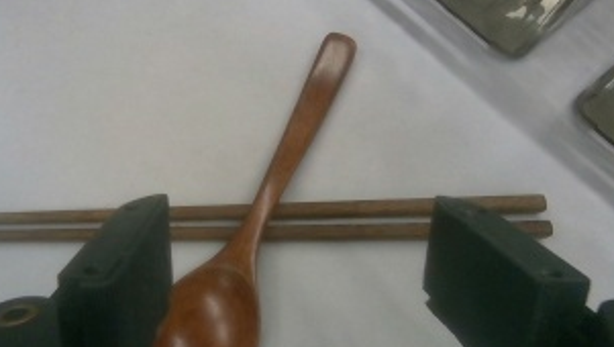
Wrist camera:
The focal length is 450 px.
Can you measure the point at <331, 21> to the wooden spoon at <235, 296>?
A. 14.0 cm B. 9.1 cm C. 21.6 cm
A
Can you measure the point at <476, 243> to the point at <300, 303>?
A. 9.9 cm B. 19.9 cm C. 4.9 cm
A
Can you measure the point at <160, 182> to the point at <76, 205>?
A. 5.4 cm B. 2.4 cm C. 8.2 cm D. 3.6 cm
D
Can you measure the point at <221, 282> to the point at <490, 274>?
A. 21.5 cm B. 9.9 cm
B
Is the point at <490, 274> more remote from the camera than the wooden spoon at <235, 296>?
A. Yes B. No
B
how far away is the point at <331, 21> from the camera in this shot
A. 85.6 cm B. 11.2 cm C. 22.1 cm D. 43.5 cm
C
